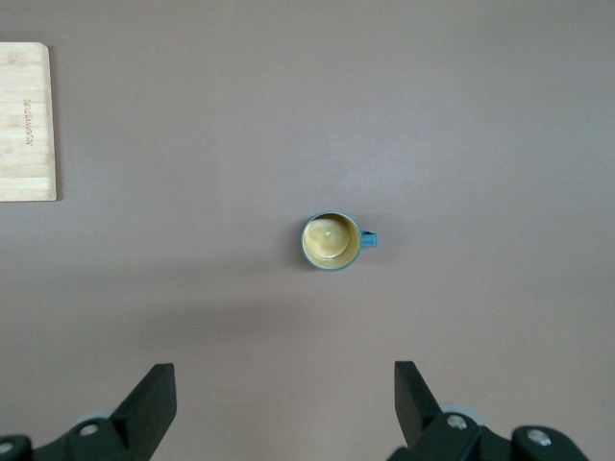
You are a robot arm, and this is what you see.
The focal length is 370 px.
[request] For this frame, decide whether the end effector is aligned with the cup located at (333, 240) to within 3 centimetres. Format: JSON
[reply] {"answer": false}
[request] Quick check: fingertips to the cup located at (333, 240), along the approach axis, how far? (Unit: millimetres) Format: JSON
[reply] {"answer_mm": 435}
